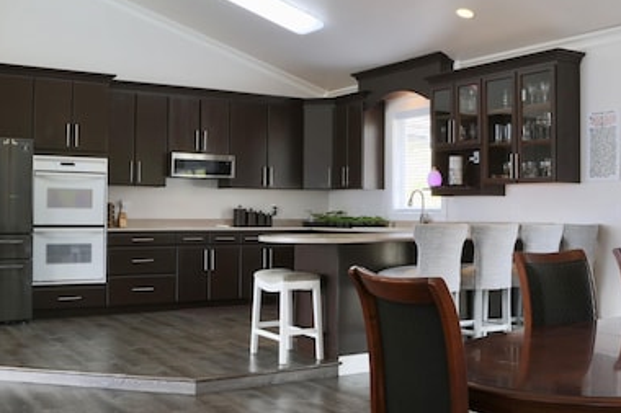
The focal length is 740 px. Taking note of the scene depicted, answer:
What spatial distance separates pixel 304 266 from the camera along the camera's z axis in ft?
17.8

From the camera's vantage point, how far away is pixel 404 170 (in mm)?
8230

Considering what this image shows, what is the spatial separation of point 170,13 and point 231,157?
170 cm

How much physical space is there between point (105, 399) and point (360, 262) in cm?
189

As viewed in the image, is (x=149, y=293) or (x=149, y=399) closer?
(x=149, y=399)

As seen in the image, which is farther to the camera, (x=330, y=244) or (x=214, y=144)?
(x=214, y=144)

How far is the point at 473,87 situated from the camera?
6.67 metres

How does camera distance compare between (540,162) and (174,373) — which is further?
(540,162)

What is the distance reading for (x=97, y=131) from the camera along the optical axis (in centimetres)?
739

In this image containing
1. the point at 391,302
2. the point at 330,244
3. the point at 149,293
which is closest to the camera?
the point at 391,302

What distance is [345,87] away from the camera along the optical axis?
29.3 ft

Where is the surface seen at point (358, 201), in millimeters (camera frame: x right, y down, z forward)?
(581, -59, 8868)

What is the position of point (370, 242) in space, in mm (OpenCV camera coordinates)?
(405, 243, 5003)

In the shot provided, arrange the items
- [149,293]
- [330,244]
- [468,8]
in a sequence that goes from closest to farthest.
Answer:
[330,244]
[468,8]
[149,293]

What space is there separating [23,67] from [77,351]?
3004 mm

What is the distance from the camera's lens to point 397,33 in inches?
273

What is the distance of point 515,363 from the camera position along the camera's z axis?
77.5 inches

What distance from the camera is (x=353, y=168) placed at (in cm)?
842

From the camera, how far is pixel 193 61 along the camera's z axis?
8474 mm

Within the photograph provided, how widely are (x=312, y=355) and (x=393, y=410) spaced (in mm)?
3407

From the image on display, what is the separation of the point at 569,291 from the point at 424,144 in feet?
17.4

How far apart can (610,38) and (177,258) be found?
15.3 ft

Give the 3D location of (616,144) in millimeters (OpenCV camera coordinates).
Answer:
(2397, -485, 5711)
